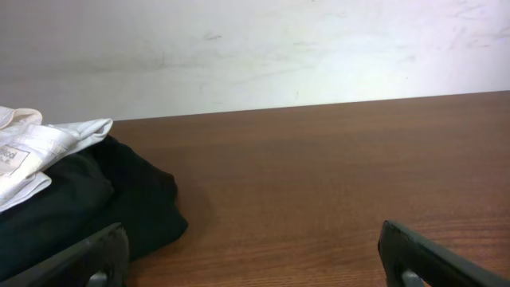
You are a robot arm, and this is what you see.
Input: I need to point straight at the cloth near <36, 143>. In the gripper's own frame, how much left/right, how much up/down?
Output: left 20.0 centimetres, down 3.0 centimetres
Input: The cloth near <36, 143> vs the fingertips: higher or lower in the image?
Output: higher
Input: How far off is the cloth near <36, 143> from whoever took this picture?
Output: 23.3 centimetres
